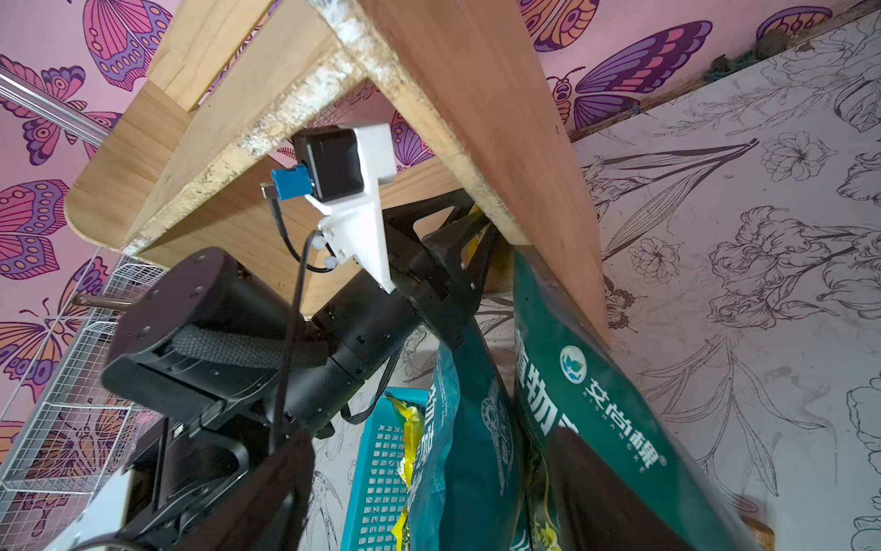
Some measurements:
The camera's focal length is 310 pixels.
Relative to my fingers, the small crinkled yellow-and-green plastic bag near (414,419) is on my left.
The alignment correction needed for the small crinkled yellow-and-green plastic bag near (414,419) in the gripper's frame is 1.1 inches left and 10.4 inches down.
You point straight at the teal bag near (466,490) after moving 0.7 inches right and 3.6 inches down.
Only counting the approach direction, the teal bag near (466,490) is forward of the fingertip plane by 1.6 inches.
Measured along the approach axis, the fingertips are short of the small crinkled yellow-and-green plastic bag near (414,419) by 8.8 inches.
